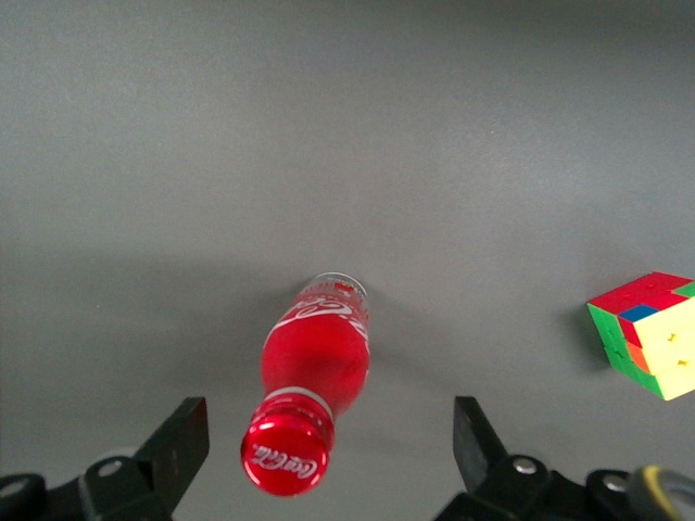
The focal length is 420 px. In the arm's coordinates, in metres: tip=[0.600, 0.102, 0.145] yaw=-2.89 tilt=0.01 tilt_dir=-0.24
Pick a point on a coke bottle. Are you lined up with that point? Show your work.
Coke bottle: at (318, 353)
Going straight down, the gripper lands at: (326, 404)
Gap right in the image ≈ -0.005 m
Gap up in the image ≈ 0.014 m
Image right, in the arm's axes = (cos(yaw), sin(yaw)) = (cos(-2.89), sin(-2.89)) = (-0.969, -0.249)
Image up, in the arm's axes = (-sin(yaw), cos(yaw)) = (0.249, -0.969)
Move = gap right × image right + gap up × image up = -0.005 × (-0.969, -0.249) + 0.014 × (0.249, -0.969) = (0.008, -0.012) m
Target = tip + move = (0.600, 0.102) + (0.008, -0.012) = (0.608, 0.090) m
Distance to move = √(0.008² + (-0.012)²) = 0.014 m
Lined up (within 0.02 m)? 0.014 < 0.02, so yes
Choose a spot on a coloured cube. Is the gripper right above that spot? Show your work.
Coloured cube: at (651, 335)
Going straight down, the gripper lands at: (326, 404)
Gap right in the image ≈ 0.196 m
Gap up in the image ≈ -0.010 m, ignoring height (the point only appears above the landing spot because of the viewpoint)
Image right, in the arm's axes = (cos(yaw), sin(yaw)) = (cos(-2.89), sin(-2.89)) = (-0.969, -0.249)
Image up, in the arm's axes = (-sin(yaw), cos(yaw)) = (0.249, -0.969)
Move = gap right × image right + gap up × image up = 0.196 × (-0.969, -0.249) + (-0.010) × (0.249, -0.969) = (-0.192, -0.039) m
Target = tip + move = (0.600, 0.102) + (-0.192, -0.039) = (0.408, 0.063) m
Distance to move = √((-0.192)² + (-0.039)²) = 0.196 m
Lined up (within 0.02 m)? 0.196 ≥ 0.02, so no
